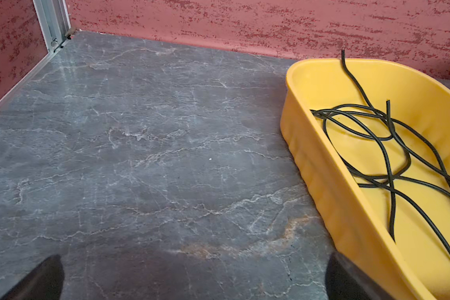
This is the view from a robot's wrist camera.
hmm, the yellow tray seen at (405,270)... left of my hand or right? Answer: right
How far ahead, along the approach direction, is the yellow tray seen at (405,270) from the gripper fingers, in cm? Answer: 2.7
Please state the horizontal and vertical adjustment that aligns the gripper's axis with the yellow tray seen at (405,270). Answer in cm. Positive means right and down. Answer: [11.1, 4.0]
